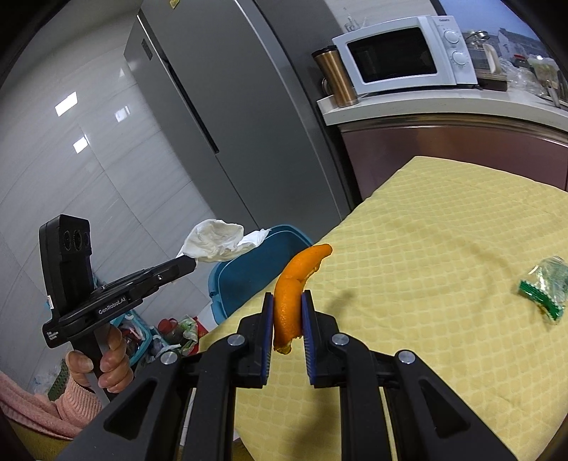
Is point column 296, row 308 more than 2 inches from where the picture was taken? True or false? True
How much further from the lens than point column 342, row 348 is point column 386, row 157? 18.9 inches
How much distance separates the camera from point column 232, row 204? 44.7 inches
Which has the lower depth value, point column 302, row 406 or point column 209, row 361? Point column 209, row 361
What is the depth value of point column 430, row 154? 17.7 inches
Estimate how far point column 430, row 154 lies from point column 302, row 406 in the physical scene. 24.1 inches
